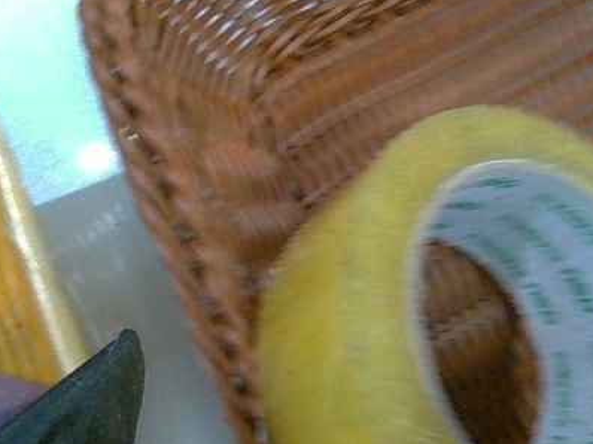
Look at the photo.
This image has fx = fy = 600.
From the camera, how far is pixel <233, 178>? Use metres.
approx. 0.198 metres
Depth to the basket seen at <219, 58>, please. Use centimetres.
approx. 21.7 centimetres
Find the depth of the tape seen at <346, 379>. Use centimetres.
approx. 12.5 centimetres
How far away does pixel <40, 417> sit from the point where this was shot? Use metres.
approx. 0.078 metres
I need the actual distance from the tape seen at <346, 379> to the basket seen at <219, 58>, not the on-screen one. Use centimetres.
approx. 13.6 centimetres
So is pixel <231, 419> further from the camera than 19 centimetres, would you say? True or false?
false
